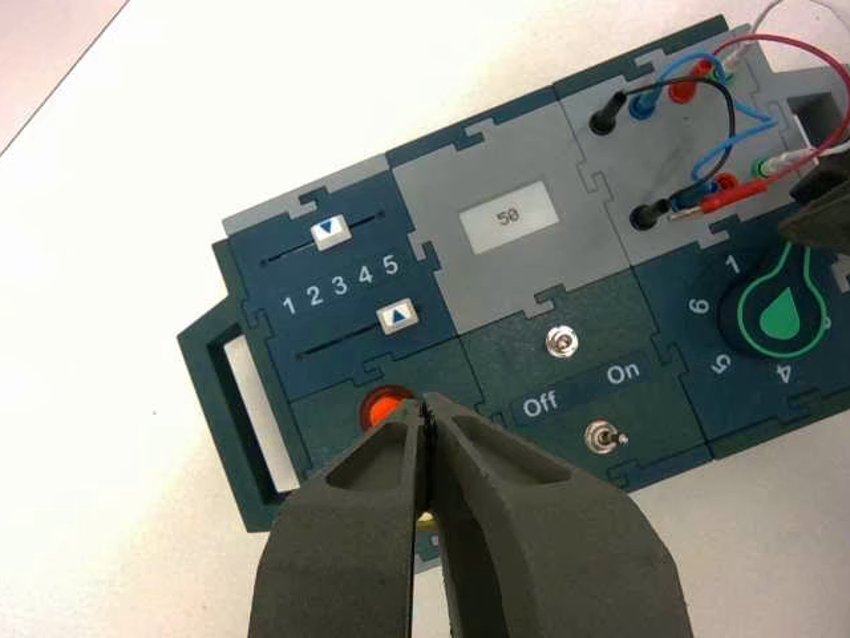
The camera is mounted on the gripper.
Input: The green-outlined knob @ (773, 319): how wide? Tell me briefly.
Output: Probably around 5.2 centimeters.
